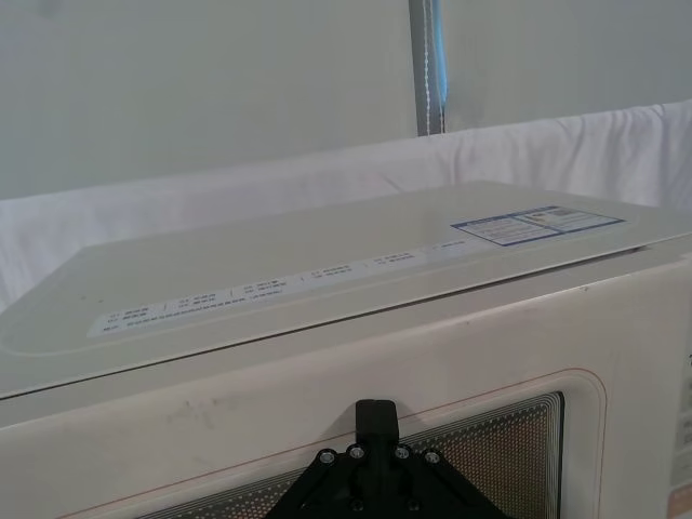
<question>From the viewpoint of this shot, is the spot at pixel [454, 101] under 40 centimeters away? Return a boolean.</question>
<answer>False</answer>
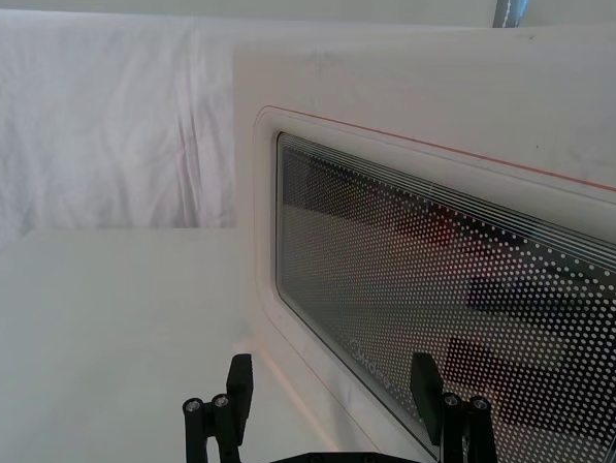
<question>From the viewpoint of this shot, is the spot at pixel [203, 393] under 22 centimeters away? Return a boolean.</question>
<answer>False</answer>
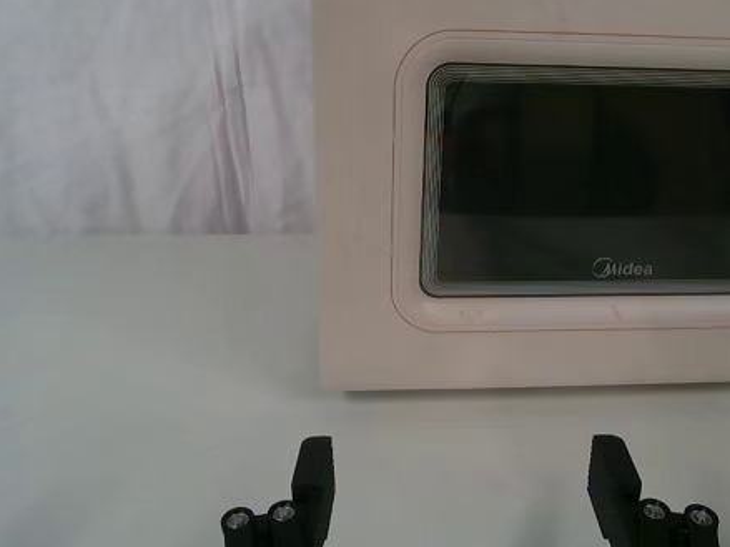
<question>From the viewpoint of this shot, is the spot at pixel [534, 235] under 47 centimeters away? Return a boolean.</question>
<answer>True</answer>
